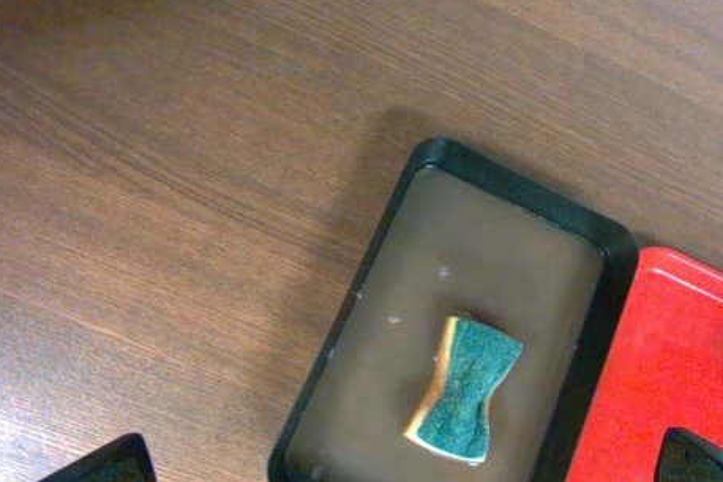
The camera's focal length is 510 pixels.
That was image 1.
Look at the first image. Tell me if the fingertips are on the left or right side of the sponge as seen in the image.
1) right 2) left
2) left
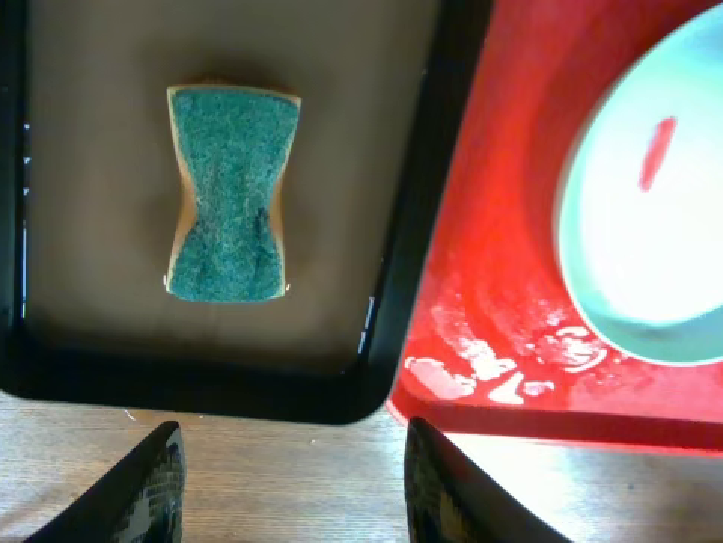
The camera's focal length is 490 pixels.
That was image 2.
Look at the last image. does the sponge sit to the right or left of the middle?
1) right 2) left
2) left
